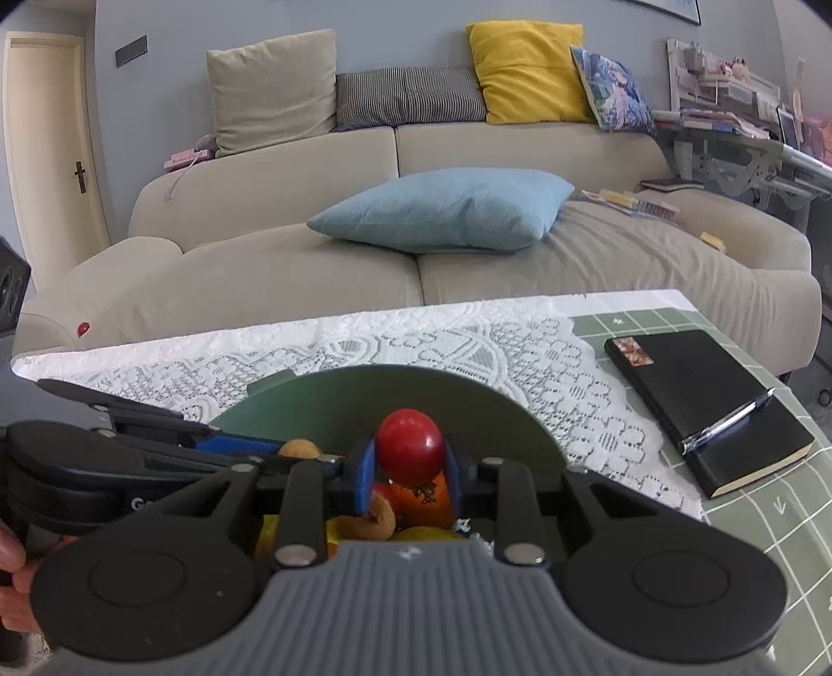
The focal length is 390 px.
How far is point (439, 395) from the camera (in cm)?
22.1
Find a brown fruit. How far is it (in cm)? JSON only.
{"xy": [377, 524], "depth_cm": 16.2}
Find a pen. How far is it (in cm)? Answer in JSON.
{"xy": [697, 440], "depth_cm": 22.2}
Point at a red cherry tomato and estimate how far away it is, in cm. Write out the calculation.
Pixel: (408, 440)
Endpoints: (409, 409), (409, 486)
Size in pixels = 486 - 409 = 77 px
True size ≈ 2.9 cm
Distance from the camera = focal length * true size / size in pixels = 390 * 2.9 / 77 = 14.7 cm
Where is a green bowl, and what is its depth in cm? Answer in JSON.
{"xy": [333, 409], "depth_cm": 23.5}
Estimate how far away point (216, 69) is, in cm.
93.1
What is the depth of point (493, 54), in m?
0.995
